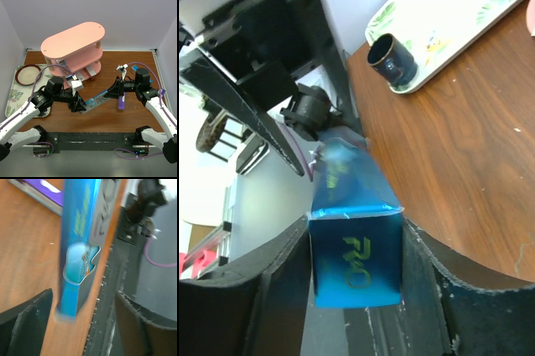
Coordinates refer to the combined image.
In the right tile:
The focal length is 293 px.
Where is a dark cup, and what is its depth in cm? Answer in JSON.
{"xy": [391, 61], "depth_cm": 49.4}
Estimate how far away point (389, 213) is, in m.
0.122
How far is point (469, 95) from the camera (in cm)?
44.5
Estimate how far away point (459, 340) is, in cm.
6.3
